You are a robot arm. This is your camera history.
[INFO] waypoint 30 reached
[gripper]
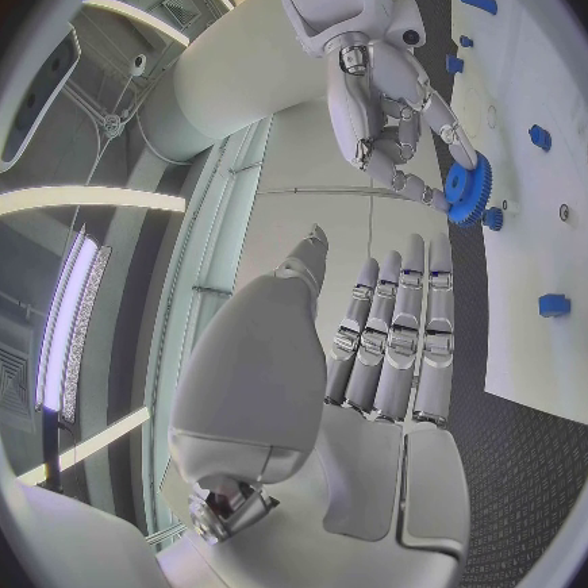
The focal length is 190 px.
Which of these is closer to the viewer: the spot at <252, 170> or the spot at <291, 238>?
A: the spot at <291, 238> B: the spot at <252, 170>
A: the spot at <291, 238>
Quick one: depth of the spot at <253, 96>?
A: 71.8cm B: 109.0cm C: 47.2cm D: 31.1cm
B: 109.0cm
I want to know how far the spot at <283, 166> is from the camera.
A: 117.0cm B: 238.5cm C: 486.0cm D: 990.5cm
A: 117.0cm
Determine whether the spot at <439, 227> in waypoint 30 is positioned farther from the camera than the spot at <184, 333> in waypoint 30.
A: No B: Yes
A: No
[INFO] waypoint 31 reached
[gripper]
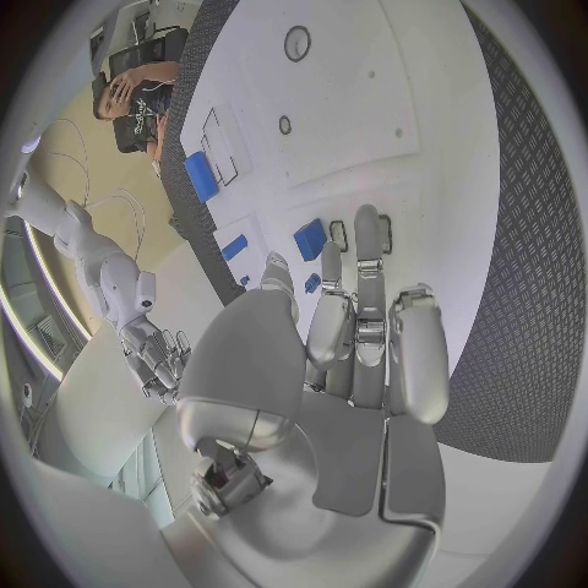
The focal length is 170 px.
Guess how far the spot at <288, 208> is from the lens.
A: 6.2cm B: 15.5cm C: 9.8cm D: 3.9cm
B: 15.5cm
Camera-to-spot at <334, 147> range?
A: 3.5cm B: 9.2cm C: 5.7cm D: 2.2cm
B: 9.2cm
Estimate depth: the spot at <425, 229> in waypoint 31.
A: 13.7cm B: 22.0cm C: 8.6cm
C: 8.6cm
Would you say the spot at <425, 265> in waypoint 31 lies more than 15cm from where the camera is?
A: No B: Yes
A: No
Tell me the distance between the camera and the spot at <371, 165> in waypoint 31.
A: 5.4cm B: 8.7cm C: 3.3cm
B: 8.7cm
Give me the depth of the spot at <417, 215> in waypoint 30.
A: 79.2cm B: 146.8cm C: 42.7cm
A: 79.2cm
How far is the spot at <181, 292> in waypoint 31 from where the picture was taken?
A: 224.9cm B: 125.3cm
B: 125.3cm
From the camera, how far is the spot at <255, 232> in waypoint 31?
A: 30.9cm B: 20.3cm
B: 20.3cm
